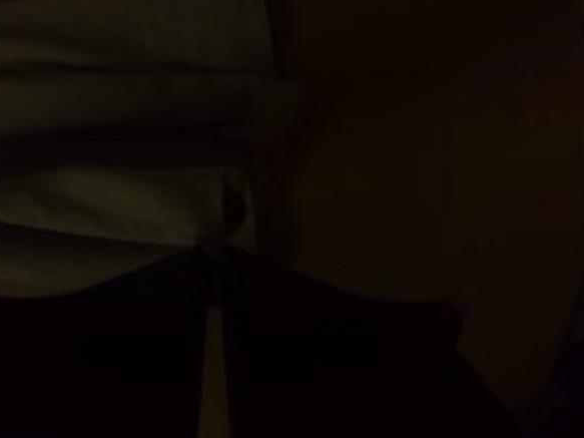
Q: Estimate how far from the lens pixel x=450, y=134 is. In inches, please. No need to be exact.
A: ~8 in.
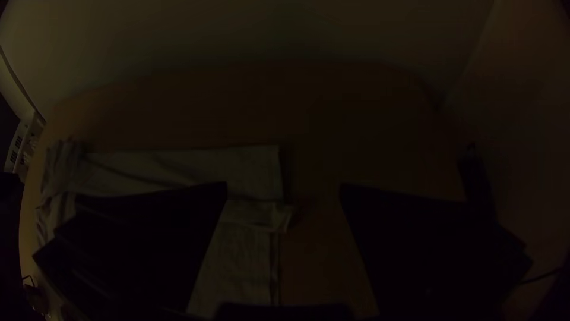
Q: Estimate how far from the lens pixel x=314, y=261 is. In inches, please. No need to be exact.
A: ~8 in.
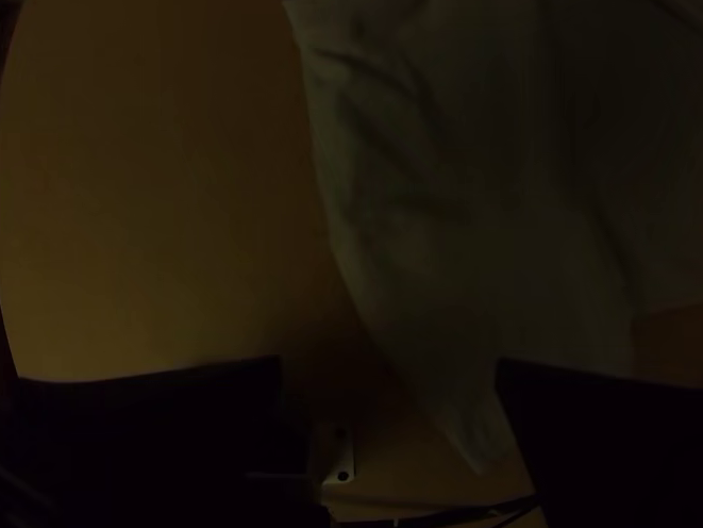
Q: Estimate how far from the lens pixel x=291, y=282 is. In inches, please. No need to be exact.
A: ~8 in.
